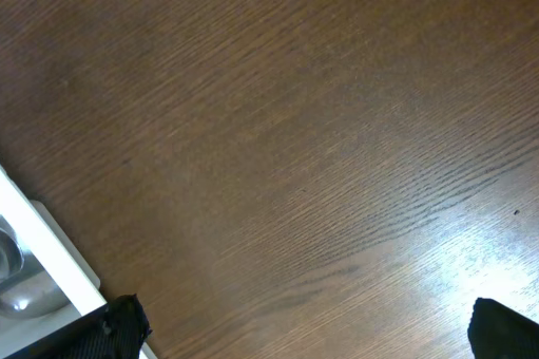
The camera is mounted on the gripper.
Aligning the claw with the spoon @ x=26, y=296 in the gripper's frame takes 20 centimeters left and 10 centimeters down.
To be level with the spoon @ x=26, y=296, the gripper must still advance 12 centimeters.
